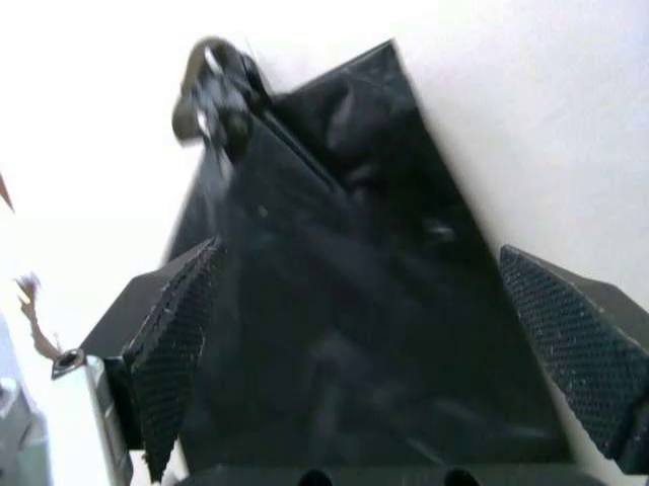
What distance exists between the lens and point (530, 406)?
23.5cm

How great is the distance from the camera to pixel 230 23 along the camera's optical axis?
373 mm

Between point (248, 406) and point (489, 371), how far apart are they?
0.217 meters

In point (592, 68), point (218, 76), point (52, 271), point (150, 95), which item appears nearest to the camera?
point (592, 68)

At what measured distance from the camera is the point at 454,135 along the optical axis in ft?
0.924

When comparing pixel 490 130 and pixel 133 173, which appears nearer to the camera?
pixel 490 130

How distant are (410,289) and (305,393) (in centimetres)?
12.2

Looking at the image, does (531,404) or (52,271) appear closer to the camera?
(531,404)

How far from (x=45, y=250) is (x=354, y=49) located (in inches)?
25.67

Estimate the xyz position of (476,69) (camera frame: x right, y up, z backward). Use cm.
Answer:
(12.8, 10.8, -26.8)

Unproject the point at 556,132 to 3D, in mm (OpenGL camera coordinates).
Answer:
(181, 64, -248)

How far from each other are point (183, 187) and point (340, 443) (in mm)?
315

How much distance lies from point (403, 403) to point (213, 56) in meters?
0.306

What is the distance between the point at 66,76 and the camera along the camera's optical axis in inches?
20.52

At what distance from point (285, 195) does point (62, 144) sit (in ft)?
1.583

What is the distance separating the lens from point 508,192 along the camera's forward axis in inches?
10.53

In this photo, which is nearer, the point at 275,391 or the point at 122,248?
the point at 275,391

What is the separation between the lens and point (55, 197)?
58.1 cm

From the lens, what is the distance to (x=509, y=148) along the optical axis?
0.864 feet

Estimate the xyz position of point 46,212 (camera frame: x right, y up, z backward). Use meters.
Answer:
(-0.506, 0.045, -0.600)

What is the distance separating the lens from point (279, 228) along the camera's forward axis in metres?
0.307

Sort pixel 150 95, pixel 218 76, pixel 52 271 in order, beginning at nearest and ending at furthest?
pixel 218 76 < pixel 150 95 < pixel 52 271

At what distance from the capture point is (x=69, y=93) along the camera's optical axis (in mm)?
524
